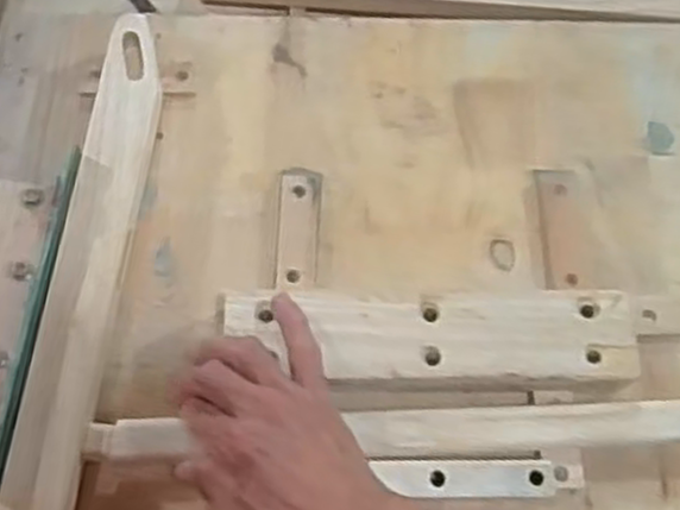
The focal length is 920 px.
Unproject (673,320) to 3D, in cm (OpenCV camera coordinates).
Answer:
(22.1, 4.3, 62.9)

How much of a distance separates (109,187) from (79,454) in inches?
6.58

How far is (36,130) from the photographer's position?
24.97 inches

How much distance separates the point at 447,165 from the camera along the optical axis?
25.79 inches

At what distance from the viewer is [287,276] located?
61.1cm

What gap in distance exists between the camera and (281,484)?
48.4cm

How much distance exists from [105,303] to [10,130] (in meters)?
0.164

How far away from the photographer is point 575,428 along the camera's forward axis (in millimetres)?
577

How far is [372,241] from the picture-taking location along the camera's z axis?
2.069 ft

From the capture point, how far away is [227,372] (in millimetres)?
522

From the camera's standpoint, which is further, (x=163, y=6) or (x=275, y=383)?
(x=163, y=6)

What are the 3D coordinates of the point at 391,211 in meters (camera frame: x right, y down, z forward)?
(0.035, -0.031, 0.639)

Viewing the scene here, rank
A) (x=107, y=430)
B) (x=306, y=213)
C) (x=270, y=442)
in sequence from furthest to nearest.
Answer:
(x=306, y=213) → (x=107, y=430) → (x=270, y=442)

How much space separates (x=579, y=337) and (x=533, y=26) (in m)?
0.245

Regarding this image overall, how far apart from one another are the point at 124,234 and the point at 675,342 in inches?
14.51

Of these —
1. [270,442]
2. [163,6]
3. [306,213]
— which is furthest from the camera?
[163,6]

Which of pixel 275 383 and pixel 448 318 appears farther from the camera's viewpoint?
pixel 448 318

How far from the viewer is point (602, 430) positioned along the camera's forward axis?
1.897 ft

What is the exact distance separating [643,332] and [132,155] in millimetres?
357

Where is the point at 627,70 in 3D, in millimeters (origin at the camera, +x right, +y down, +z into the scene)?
(210, -135, 682)

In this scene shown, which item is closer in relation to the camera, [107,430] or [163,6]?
[107,430]

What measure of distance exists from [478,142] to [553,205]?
69 mm

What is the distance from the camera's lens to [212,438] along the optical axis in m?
0.521
